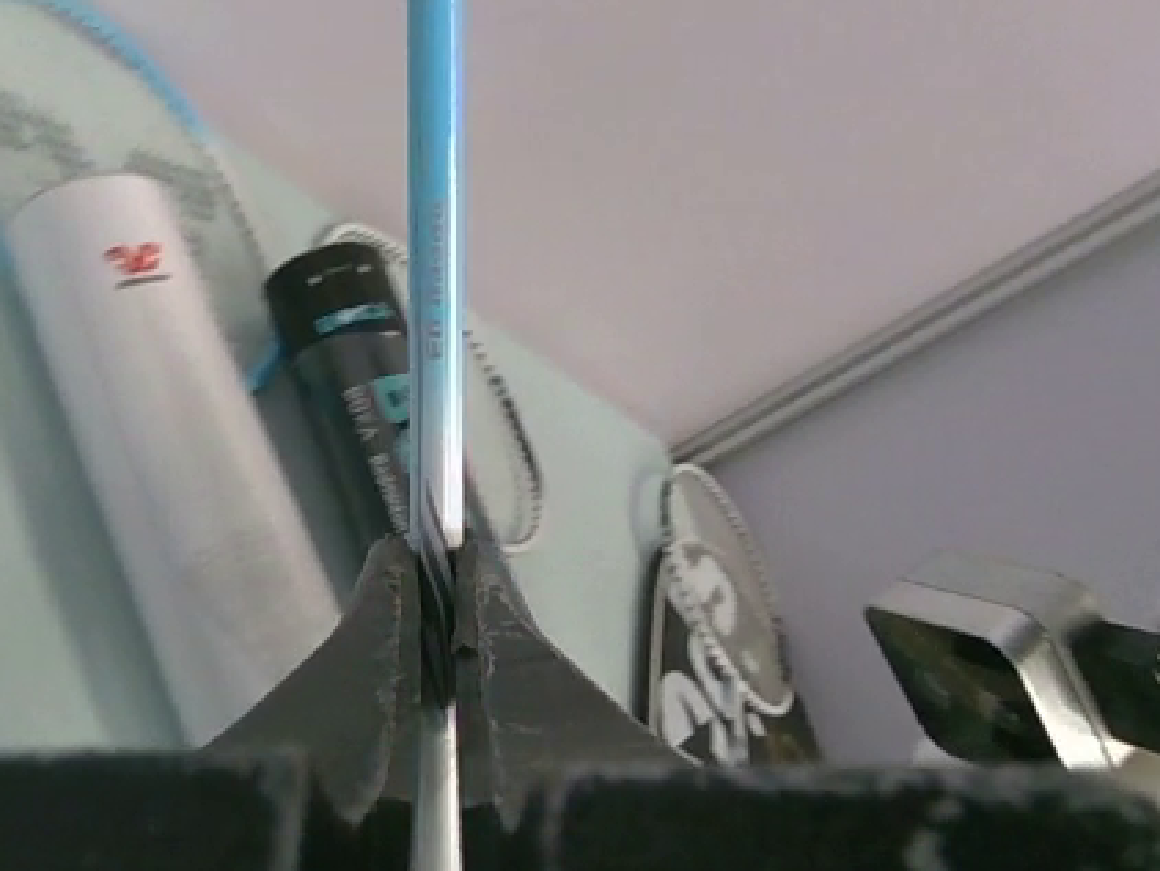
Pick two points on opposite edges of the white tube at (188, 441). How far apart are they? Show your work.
True span ≈ 6.2 cm
Endpoints: (92, 478), (257, 415)
Span in the image = √((257 − 92)² + (478 − 415)²) = 177 px
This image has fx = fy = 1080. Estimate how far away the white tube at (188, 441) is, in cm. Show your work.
Distance from the camera = focal length × true span / span in the image = 1080 × 6.2 / 177 = 37.8 cm
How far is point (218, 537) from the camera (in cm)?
36.7
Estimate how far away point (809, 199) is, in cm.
80.1
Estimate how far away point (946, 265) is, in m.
0.905
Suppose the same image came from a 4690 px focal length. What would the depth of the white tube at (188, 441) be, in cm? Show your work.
Distance from the camera = focal length × true span / span in the image = 4690 × 6.2 / 177 = 164.3 cm
